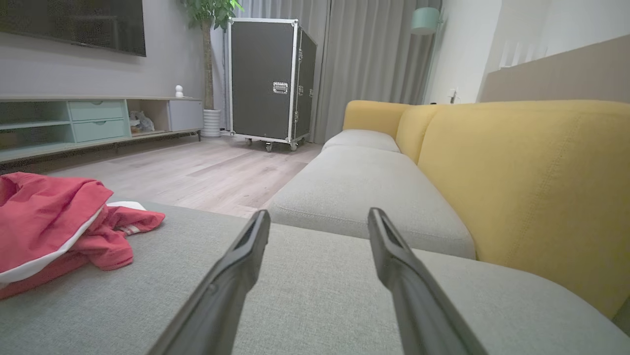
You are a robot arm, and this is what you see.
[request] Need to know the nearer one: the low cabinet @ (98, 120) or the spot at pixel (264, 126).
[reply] The low cabinet @ (98, 120).
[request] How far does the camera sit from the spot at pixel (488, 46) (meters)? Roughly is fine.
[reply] 1.5 m.
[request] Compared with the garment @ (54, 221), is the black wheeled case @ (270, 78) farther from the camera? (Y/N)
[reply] Y.
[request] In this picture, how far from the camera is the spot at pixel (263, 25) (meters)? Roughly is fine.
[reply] 2.3 m.
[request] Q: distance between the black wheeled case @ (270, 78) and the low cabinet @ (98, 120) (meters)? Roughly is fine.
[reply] 1.5 m.
